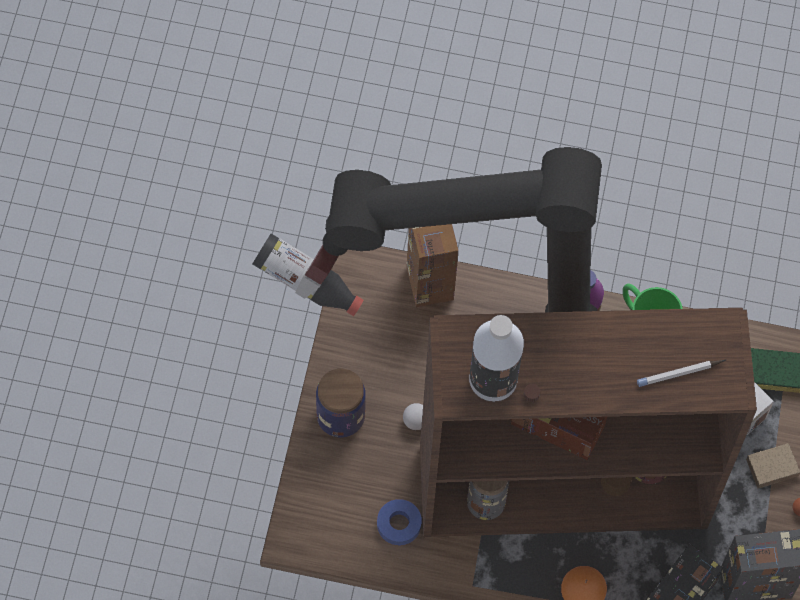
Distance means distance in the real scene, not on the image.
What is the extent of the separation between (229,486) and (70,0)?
1139mm

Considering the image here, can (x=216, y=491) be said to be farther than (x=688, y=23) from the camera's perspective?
No

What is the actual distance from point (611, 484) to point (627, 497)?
50mm

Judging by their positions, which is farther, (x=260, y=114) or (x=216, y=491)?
(x=260, y=114)

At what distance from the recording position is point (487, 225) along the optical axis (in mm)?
5084

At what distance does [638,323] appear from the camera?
3525 mm

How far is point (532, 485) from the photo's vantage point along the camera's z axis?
3964 millimetres

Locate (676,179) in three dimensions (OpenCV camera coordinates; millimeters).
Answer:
(567, -247, 5134)

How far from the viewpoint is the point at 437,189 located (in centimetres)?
350.2

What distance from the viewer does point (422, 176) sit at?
5.13m

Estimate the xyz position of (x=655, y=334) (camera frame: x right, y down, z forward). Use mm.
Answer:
(359, 48, 3518)

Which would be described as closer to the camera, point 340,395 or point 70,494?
point 340,395

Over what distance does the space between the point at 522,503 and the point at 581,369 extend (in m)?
0.51

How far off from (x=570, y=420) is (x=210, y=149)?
5.517ft

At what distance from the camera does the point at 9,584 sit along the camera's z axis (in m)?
4.76

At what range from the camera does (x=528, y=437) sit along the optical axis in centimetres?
372.4

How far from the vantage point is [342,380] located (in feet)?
12.85
